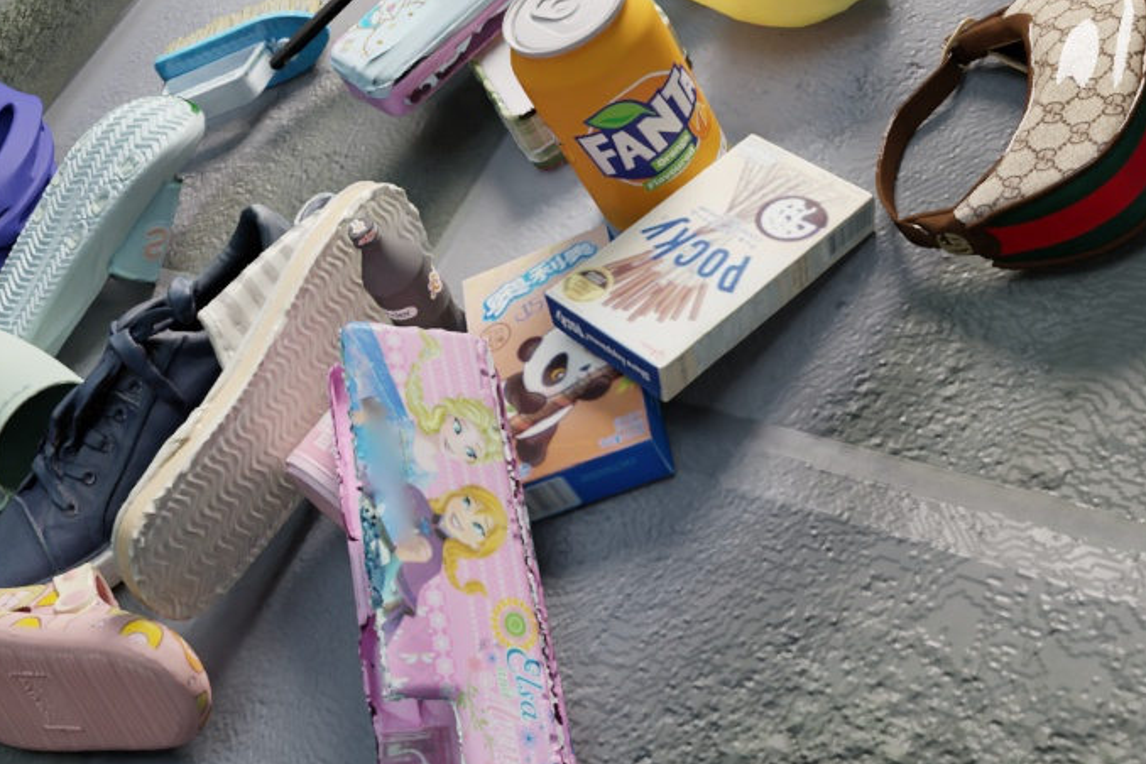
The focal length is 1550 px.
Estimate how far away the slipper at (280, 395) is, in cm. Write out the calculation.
Opposite edges: (377, 183), (145, 608)
True span across the line of sight ≈ 25.9 cm
Apparent span = √((377 - 145)² + (608 - 183)²) = 484 px
Depth = focal length · true span / apparent span = 1550 · 25.9 / 484 = 82.9 cm
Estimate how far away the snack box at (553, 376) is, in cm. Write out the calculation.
Opposite edges: (529, 254), (608, 497)
True span across the line of sight ≈ 13.0 cm
Apparent span = √((608 - 529)² + (497 - 254)²) = 256 px
Depth = focal length · true span / apparent span = 1550 · 13.0 / 256 = 78.7 cm
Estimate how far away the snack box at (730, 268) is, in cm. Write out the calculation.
Opposite edges: (597, 355), (823, 168)
True span across the line of sight ≈ 14.5 cm
Apparent span = √((823 - 597)² + (355 - 168)²) = 293 px
Depth = focal length · true span / apparent span = 1550 · 14.5 / 293 = 76.7 cm
